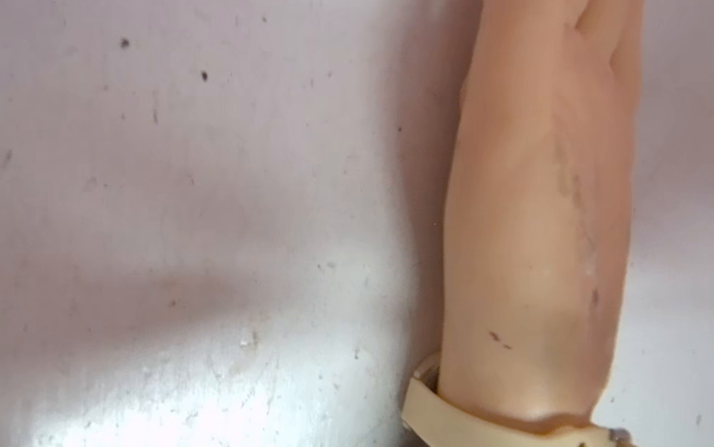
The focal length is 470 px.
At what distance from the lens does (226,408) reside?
0.123 m

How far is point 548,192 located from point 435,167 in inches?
1.28

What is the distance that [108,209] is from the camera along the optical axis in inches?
3.83

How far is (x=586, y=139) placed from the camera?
5.72 inches

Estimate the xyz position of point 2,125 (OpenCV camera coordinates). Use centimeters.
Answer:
(-7.1, -1.9, 8.3)

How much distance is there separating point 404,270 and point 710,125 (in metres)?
0.173

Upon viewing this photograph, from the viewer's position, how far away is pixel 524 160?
0.134 metres

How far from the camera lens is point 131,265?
102mm

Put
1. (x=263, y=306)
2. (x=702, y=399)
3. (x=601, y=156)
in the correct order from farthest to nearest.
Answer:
(x=702, y=399) > (x=601, y=156) > (x=263, y=306)

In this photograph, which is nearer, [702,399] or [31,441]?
[31,441]

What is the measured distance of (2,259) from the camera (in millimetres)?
85

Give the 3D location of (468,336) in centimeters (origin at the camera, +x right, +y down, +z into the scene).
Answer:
(2.9, 3.0, 14.3)

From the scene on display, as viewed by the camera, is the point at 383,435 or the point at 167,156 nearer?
the point at 167,156

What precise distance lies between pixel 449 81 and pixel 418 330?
73mm

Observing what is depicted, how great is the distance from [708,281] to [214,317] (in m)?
0.257

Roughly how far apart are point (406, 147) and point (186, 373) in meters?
0.087

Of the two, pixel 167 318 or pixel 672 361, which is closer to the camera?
pixel 167 318

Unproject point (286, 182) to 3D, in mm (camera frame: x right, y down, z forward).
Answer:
(-19, -10, 125)

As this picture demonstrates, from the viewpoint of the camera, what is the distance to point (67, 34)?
0.088 meters

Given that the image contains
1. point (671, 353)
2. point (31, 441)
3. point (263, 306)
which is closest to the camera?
point (31, 441)

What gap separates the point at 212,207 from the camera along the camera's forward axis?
11.3 cm

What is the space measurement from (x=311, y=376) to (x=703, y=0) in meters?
0.212

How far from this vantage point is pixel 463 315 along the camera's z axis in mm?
143
